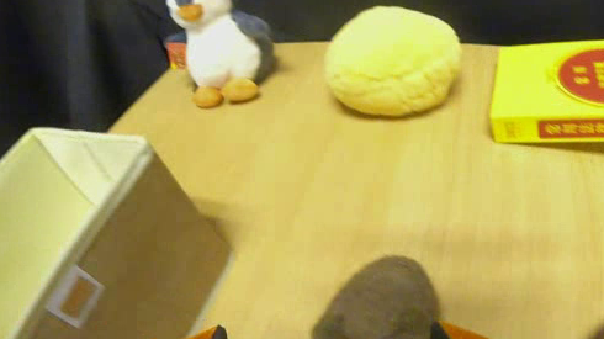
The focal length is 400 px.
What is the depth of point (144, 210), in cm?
27.1
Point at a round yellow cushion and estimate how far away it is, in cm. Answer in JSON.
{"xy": [393, 61], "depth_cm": 44.0}
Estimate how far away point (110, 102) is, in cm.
97.1
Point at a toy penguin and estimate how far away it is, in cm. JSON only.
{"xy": [218, 37], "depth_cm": 55.3}
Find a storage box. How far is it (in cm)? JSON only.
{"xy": [57, 271], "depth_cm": 19.7}
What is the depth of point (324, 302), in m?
0.34
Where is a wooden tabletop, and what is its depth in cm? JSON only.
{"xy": [510, 239], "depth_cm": 34.4}
